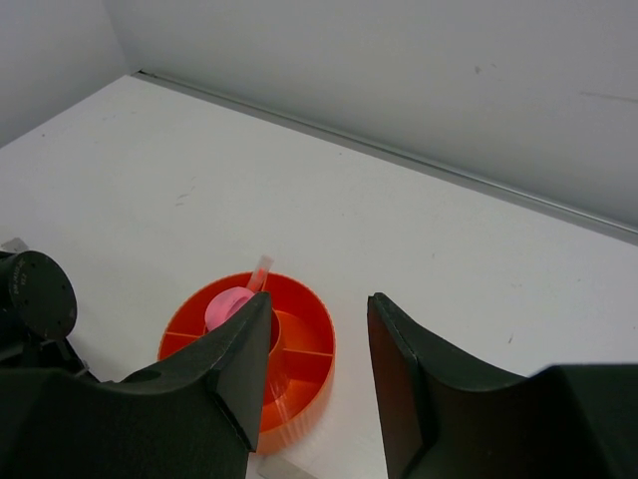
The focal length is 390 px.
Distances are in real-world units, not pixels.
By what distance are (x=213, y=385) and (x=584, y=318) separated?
0.494m

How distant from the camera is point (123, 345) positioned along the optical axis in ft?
1.393

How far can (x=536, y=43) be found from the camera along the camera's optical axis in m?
0.488

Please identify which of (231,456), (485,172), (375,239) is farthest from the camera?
(485,172)

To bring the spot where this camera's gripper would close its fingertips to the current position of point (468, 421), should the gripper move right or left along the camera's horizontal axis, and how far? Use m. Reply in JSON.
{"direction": "right", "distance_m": 0.021}

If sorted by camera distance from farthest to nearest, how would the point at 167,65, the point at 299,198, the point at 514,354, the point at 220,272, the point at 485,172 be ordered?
the point at 167,65
the point at 485,172
the point at 299,198
the point at 220,272
the point at 514,354

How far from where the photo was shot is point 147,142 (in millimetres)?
659

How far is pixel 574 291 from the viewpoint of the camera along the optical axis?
46.8 cm

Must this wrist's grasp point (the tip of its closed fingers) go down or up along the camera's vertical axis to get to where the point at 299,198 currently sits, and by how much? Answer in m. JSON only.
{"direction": "up", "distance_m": 0.089}

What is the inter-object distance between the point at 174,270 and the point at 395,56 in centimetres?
44.0

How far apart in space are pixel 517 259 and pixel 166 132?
0.590 m

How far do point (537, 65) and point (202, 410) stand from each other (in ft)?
1.935

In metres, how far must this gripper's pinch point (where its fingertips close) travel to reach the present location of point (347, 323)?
0.302

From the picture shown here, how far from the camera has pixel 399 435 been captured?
91mm

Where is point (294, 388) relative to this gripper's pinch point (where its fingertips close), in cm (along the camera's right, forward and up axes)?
(-2.7, 22.0, -11.4)

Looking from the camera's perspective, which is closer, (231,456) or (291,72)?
(231,456)

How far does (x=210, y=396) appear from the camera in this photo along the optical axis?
68 mm

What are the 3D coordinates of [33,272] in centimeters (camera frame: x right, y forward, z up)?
(-17.2, 22.8, -1.7)

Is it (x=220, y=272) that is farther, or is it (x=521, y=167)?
(x=521, y=167)

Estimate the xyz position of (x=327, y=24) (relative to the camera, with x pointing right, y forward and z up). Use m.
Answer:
(0.002, 0.602, 0.339)

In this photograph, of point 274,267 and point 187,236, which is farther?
point 187,236

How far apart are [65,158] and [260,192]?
0.338 m

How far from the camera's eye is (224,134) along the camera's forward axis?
67.1cm

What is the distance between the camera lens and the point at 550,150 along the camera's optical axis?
0.569 m

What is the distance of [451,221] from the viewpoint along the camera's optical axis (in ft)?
1.774

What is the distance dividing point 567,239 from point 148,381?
57.5cm

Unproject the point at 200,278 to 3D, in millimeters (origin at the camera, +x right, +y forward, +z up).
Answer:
(-154, 481, -42)
